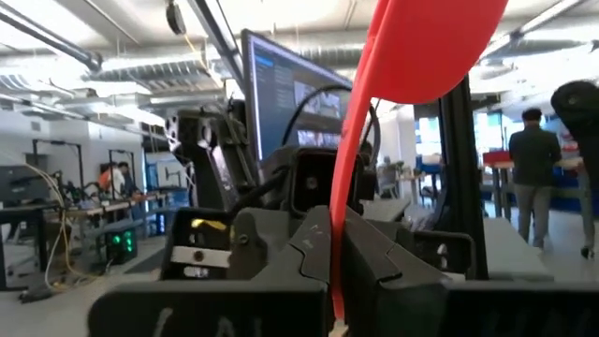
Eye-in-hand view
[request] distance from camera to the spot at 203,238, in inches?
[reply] 7.2 inches.
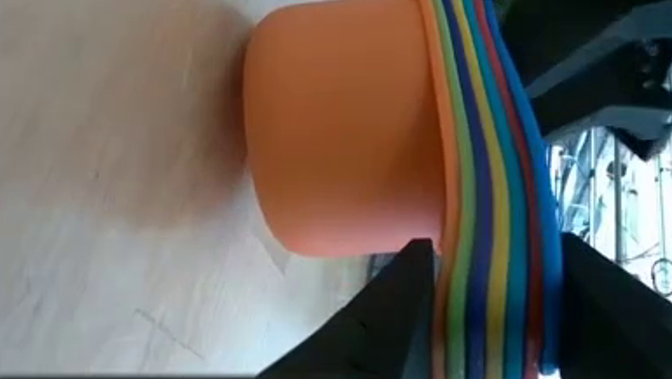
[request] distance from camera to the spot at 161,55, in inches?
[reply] 4.0 inches.
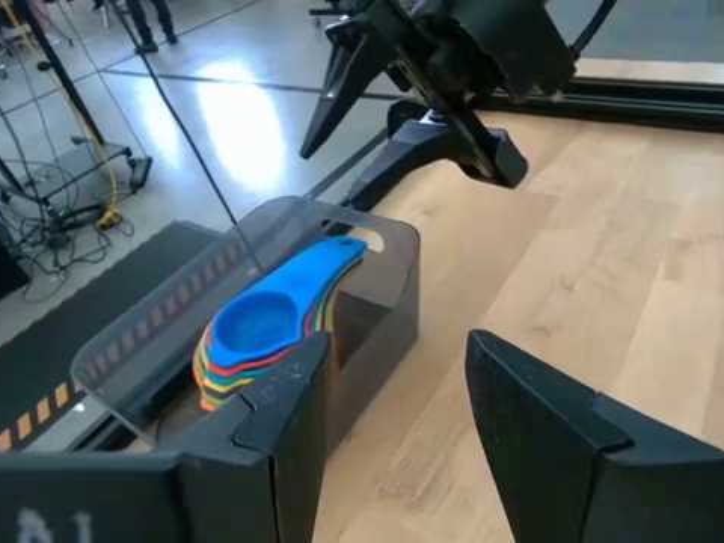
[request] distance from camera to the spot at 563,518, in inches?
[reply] 2.7 inches.
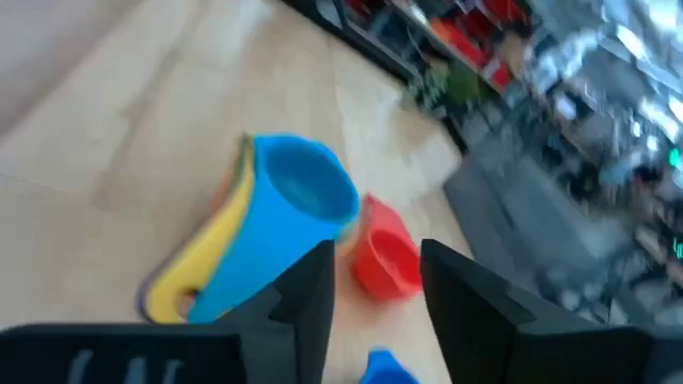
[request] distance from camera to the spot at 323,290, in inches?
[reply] 3.2 inches.
